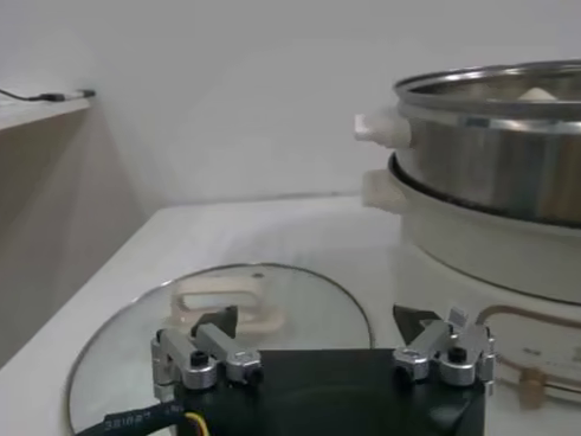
sensor-to-spot at pixel (223, 225) distance: 639 mm
the spot at pixel (17, 66) camera distance: 666 mm
spatial distance the spot at pixel (223, 225) to the spot at pixel (11, 391): 354 mm
the spot at pixel (81, 44) camera depth: 647 mm
range to the spot at pixel (11, 391): 346 mm
the spot at pixel (84, 324) z-depth: 428 mm
